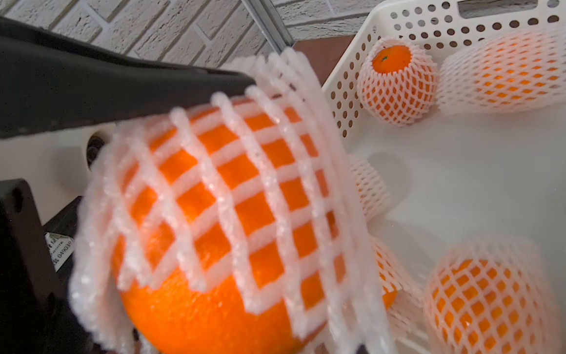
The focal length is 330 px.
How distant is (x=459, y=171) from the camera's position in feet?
1.03

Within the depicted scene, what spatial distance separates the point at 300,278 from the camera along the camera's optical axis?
0.07 meters

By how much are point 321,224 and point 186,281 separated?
0.106 ft

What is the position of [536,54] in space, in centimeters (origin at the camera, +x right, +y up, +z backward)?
(21.3, 9.6, -28.7)

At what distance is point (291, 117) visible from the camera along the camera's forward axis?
8.9 cm

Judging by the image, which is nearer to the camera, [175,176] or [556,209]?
[175,176]

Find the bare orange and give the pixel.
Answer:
(207, 332)

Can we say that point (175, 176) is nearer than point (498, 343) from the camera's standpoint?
Yes

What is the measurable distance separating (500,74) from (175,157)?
320 millimetres

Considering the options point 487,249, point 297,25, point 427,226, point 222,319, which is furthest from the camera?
point 297,25

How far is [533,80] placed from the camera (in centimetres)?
28.6

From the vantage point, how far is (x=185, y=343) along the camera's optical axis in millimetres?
70

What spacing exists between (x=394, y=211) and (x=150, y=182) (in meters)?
0.29

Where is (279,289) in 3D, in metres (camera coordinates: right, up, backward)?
(-0.001, -0.023, -0.070)

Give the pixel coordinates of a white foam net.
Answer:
(247,175)

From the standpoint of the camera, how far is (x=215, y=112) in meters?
0.09

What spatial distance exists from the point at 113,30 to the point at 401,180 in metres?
0.48

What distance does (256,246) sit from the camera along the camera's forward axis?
0.07 metres

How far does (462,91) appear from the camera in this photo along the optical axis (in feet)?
1.06
